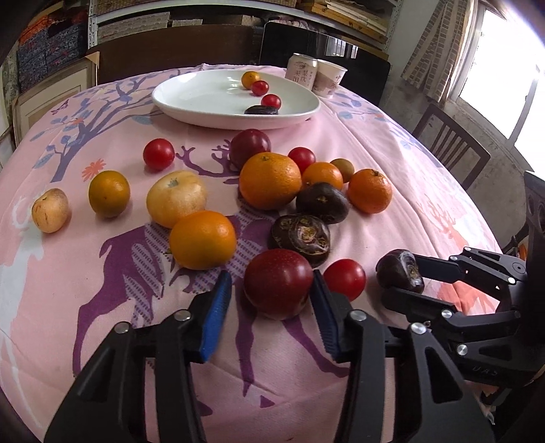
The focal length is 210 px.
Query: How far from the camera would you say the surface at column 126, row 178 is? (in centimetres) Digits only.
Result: 16.0
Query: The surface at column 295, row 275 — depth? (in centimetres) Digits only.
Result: 10.3
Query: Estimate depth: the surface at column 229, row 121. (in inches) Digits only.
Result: 7.7
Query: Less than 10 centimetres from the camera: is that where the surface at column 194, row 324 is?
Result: Yes.
